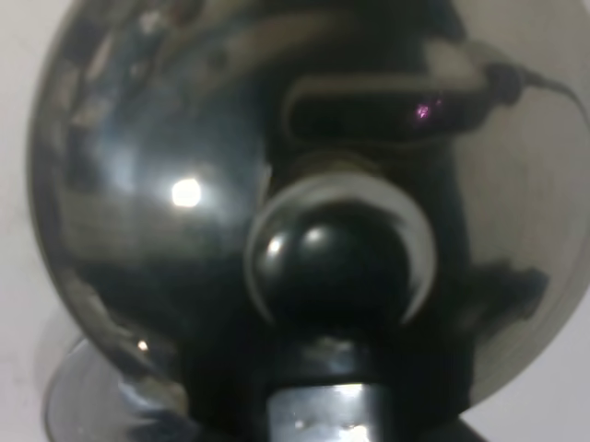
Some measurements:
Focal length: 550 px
Compute the depth of the surface at (89, 414) in camera coordinates. Use m. Number only.
0.227
From the camera, how far is the surface at (22, 129), in m? Number only.
0.170
Camera-to-surface at (41, 262) range, in m? Number only.
0.189
What's the camera depth reading for the surface at (45, 98), in m? Number only.
0.168
Where along the depth axis is the surface at (89, 396), counting from the camera, in m? Number only.
0.223
How far is the surface at (54, 315) from where the picture was taken, in m? Number only.
0.202
